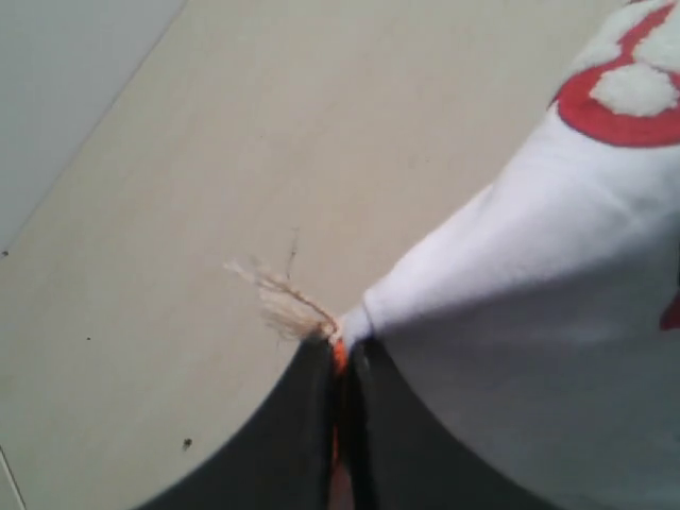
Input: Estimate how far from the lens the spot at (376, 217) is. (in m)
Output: 0.430 m
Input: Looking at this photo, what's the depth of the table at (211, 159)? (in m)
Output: 0.537 m
